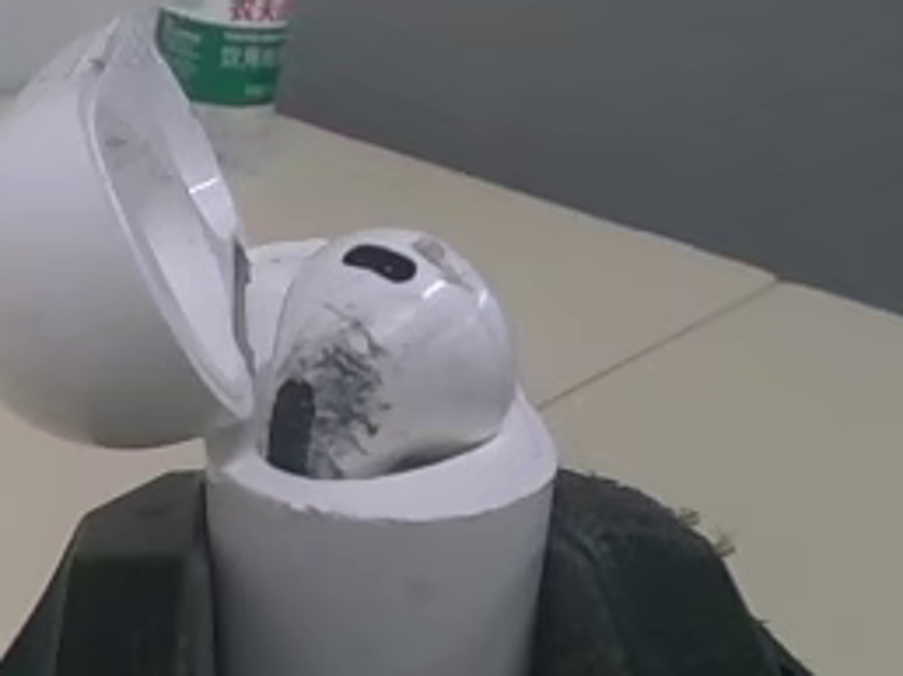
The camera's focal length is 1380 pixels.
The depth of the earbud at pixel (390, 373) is 8 cm.
